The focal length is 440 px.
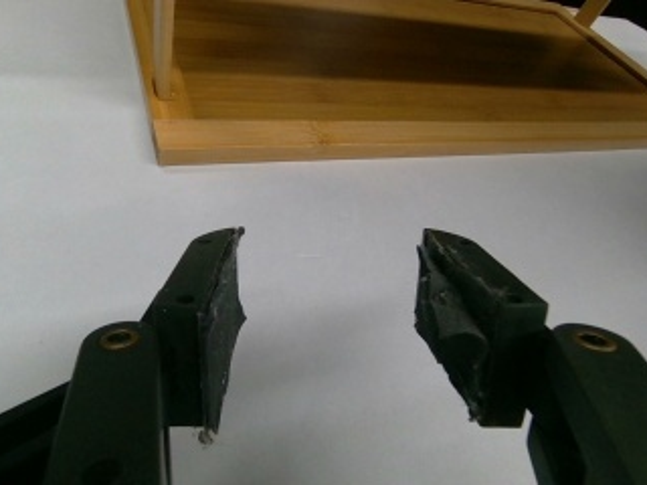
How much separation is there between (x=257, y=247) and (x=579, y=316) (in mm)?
151

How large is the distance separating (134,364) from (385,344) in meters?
0.119

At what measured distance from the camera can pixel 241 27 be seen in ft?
0.903

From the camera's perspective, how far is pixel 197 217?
0.178m

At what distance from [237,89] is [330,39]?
0.334 feet

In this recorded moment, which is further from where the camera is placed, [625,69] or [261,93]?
[625,69]

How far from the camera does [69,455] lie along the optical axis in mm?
47

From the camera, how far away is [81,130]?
18.8 centimetres

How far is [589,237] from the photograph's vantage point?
0.252 m

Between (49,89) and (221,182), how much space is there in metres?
0.096

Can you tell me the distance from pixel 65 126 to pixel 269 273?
0.114 meters

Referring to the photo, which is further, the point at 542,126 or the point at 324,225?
the point at 542,126

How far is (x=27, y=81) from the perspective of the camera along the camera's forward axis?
196 millimetres

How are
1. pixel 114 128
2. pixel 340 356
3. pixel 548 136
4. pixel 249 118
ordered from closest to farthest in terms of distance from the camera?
pixel 340 356 → pixel 114 128 → pixel 249 118 → pixel 548 136

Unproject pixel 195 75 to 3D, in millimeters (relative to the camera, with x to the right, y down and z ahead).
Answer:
(-69, -89, 229)

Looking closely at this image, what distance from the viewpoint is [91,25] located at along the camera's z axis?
239mm

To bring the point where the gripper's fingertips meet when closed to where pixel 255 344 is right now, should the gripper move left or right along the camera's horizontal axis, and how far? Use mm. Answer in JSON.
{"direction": "left", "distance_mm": 25}

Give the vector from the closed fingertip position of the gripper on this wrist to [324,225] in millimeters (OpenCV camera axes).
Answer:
(-2, -15, 83)

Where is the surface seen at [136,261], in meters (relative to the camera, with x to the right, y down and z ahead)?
(-0.069, 0.007, 0.156)

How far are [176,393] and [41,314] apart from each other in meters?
0.089

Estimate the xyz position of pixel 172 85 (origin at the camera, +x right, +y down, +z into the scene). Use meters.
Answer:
(-0.075, -0.078, 0.213)

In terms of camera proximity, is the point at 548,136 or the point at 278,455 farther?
the point at 548,136

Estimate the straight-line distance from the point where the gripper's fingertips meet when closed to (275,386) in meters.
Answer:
0.053

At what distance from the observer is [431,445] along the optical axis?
0.149 m

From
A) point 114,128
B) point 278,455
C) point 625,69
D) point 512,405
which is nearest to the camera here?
point 512,405

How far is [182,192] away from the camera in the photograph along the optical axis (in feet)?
0.602

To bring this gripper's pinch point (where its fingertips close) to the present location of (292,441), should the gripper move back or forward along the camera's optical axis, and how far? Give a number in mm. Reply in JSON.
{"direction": "forward", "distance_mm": 21}
